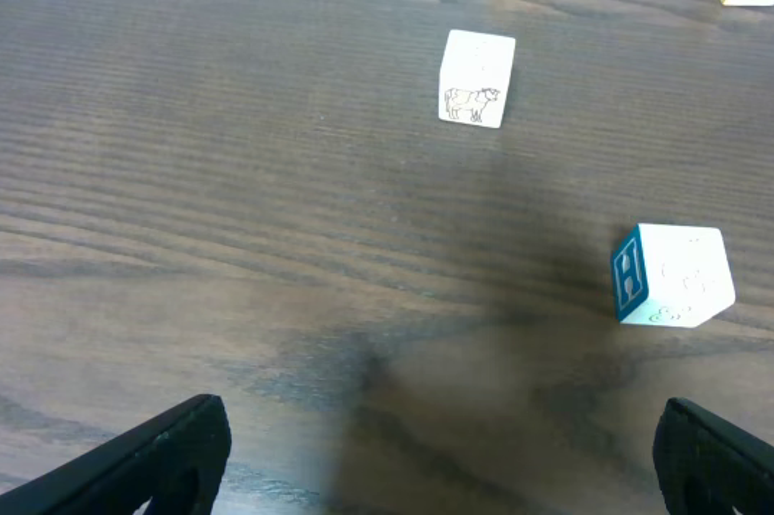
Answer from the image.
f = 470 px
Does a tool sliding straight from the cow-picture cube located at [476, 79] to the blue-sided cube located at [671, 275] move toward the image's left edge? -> No
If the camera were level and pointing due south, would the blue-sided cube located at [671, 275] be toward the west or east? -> West
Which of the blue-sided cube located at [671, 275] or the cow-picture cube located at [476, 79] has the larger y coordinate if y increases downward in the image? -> The blue-sided cube
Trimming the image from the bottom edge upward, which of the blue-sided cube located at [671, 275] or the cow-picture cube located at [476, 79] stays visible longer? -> The cow-picture cube
